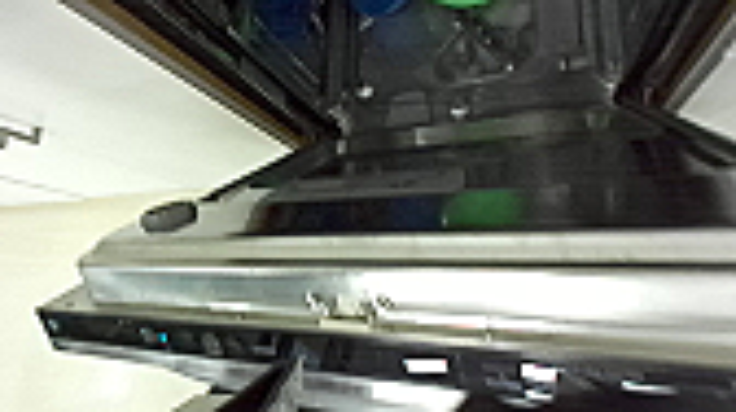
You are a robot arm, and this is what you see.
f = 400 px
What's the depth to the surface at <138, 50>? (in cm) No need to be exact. 50 centimeters
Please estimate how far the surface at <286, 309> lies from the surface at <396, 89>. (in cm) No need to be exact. 61 centimeters
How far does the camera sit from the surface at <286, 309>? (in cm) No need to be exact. 29 centimeters
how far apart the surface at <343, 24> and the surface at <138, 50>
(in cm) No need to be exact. 43 centimeters
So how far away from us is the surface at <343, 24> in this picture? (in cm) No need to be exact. 80 centimeters
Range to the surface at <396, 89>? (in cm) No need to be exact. 80 centimeters
